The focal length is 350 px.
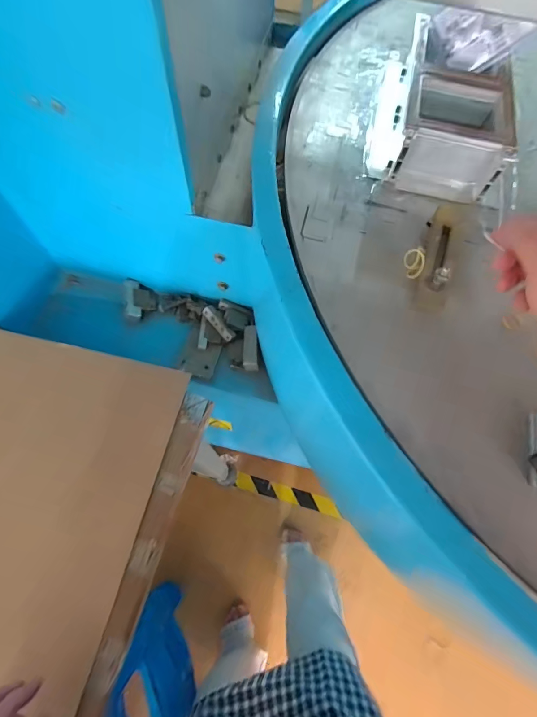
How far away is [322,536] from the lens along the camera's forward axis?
107.8cm

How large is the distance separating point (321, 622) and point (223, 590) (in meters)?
0.541

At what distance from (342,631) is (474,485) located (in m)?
0.623

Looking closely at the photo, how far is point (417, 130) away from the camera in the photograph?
1.227 ft

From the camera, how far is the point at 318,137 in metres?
0.456

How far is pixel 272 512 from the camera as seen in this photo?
1.117m

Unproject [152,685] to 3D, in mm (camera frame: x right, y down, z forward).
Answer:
(-234, 658, 707)

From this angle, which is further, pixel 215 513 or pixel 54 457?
pixel 215 513

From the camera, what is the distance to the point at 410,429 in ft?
1.037

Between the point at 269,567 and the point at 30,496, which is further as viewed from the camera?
the point at 269,567

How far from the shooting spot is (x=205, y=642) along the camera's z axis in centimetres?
112.9

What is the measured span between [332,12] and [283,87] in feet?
0.695

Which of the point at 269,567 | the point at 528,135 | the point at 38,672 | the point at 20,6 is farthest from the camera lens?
the point at 269,567

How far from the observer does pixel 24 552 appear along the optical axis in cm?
50.3

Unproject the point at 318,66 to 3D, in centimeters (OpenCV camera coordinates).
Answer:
(7.4, -42.9, 51.6)

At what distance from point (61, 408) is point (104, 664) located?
0.287 meters

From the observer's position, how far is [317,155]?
44.3 cm

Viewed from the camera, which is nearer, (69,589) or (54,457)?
(54,457)

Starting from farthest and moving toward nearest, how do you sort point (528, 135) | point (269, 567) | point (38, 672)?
point (269, 567) → point (38, 672) → point (528, 135)

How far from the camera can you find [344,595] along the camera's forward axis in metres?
0.995

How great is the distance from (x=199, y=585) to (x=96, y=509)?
74.8 centimetres

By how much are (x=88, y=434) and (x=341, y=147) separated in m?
0.535

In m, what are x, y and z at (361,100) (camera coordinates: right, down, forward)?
(0.130, -0.357, 0.487)
